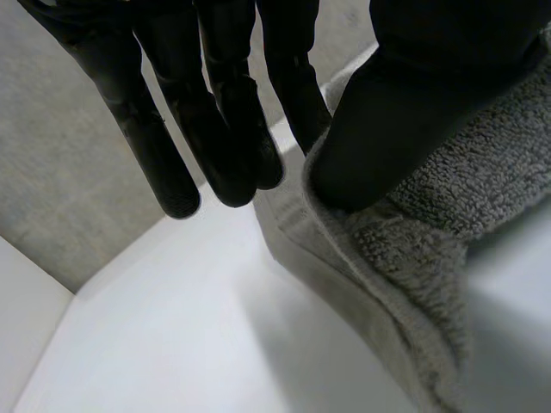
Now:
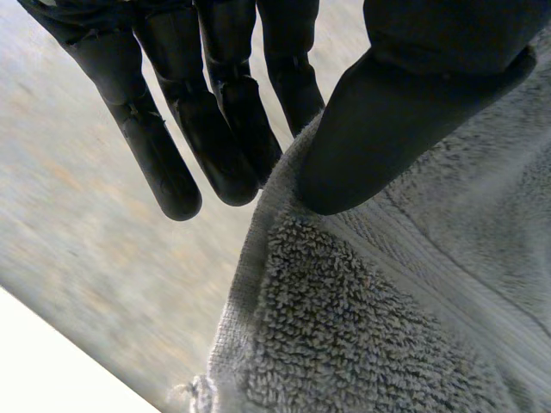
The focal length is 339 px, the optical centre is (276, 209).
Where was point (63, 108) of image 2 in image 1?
out of view
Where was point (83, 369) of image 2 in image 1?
out of view
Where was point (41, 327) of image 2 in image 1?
out of view
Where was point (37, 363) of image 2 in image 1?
out of view
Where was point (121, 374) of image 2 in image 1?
out of view
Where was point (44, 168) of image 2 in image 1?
out of view
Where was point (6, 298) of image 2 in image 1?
out of view
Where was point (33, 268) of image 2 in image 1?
out of view
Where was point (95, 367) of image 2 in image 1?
out of view
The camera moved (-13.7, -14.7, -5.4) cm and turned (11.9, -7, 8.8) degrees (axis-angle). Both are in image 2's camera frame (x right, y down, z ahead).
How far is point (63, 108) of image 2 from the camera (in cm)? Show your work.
Same point in image 1: out of view, so can't triangulate
Depth by eye ≈ 63.4 cm
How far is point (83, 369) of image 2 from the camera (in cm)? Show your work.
Same point in image 1: out of view, so can't triangulate
Depth by eye ≈ 60.7 cm
